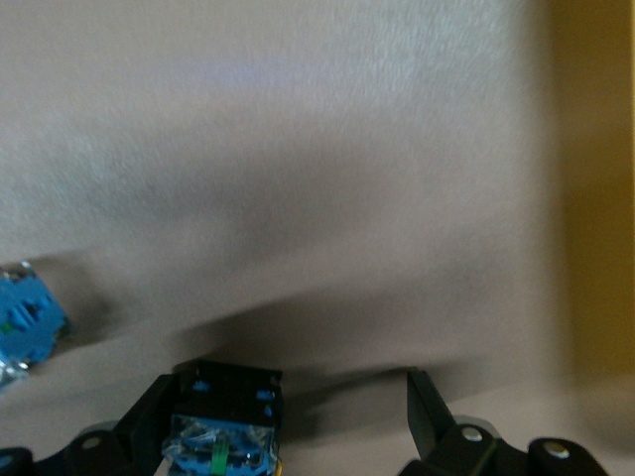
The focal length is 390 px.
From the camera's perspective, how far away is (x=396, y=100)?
11.5 cm

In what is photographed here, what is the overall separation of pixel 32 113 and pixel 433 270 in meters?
0.137

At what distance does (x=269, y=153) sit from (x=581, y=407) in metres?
0.150

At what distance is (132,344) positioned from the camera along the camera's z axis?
14.1 centimetres

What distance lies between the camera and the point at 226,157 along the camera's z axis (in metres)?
0.121

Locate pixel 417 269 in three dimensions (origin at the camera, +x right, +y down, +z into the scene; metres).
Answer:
(0.033, 0.010, 0.131)

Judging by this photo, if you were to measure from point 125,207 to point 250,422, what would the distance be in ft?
0.263

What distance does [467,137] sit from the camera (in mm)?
118

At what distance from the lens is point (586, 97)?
112 millimetres

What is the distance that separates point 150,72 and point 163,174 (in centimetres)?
3.0

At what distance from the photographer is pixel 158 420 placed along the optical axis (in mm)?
127

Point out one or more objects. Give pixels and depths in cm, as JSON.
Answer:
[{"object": "blue block", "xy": [223, 421], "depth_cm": 11.8}]

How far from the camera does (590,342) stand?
5.40 inches

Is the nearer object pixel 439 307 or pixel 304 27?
pixel 304 27

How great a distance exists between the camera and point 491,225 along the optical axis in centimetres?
12.6

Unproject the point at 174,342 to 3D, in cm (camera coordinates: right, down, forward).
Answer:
(-5.4, 3.8, 14.1)
